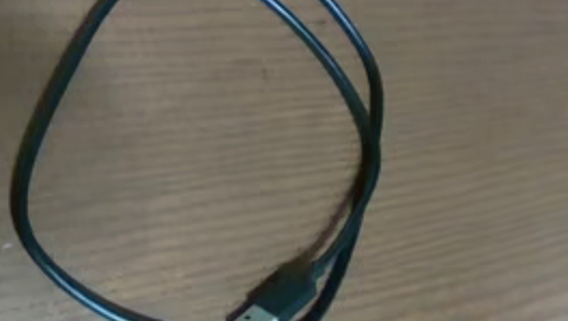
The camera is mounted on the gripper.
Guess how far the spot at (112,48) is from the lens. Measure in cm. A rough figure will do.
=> About 24 centimeters.
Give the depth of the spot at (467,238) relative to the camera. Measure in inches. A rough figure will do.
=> About 13 inches.
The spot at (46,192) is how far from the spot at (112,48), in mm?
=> About 56 millimeters.
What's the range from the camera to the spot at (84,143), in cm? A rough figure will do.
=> About 23 centimeters.
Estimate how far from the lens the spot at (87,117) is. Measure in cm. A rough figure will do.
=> About 23 centimeters.
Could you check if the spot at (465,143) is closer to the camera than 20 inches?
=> Yes.
